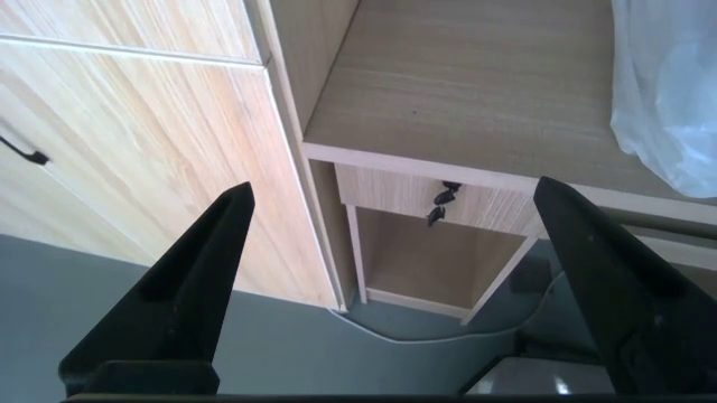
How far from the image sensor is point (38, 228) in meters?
0.965

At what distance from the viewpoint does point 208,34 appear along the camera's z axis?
0.996ft

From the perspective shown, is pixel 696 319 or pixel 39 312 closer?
pixel 696 319

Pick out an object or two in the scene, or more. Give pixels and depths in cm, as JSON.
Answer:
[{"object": "bag", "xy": [667, 91], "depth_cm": 32.8}]

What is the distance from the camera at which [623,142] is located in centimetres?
39.1

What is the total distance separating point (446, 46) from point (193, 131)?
0.351m

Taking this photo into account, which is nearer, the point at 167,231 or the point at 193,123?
the point at 193,123

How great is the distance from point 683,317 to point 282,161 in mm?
408

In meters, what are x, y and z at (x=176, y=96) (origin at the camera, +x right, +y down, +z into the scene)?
(-0.187, -0.116, 0.379)

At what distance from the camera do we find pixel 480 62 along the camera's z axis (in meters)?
0.485

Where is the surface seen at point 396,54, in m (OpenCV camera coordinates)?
(0.054, -0.210, 0.499)

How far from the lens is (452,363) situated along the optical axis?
38.48 inches

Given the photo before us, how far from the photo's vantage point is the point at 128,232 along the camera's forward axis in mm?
805

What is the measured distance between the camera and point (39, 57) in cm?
36.9

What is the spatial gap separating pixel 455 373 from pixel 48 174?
3.247 feet

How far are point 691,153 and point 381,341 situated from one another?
33.13 inches

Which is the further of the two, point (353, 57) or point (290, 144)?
point (353, 57)

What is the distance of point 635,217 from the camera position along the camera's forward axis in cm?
46.0
